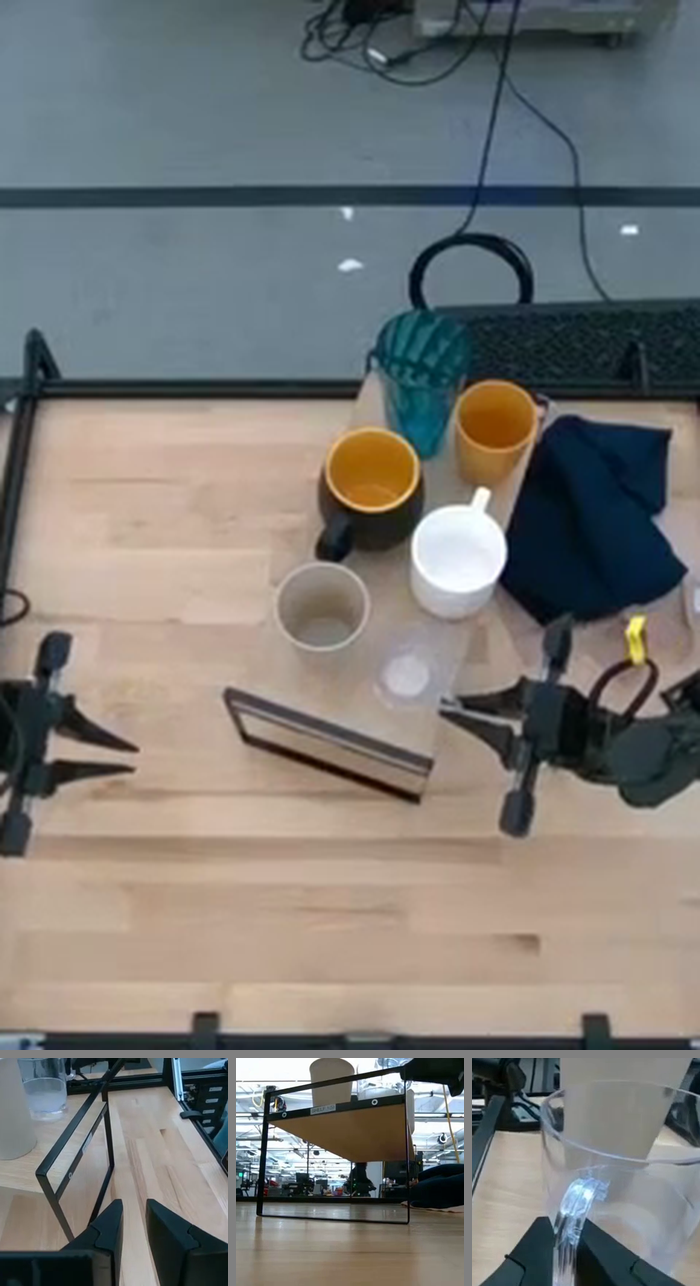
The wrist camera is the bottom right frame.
The range from the camera to the point at (495, 1061) is 527 millimetres.
Seen from the camera, of the point at (574, 1272) and the point at (621, 1067) the further one is the point at (621, 1067).
The 3D distance between the point at (574, 1272) and the point at (665, 1082) comes to 126 millimetres.
From where the picture was taken, the point at (577, 1083) is about 187 millimetres away.
The distance from the camera to the point at (577, 1079) is 186 millimetres.
From the point at (577, 1083) to the point at (495, 1061) it is 393 millimetres.
The distance of the point at (621, 1067) from the point at (583, 1092) is about 23 millimetres.
The point at (583, 1092) appears at a camera distance of 175 millimetres.
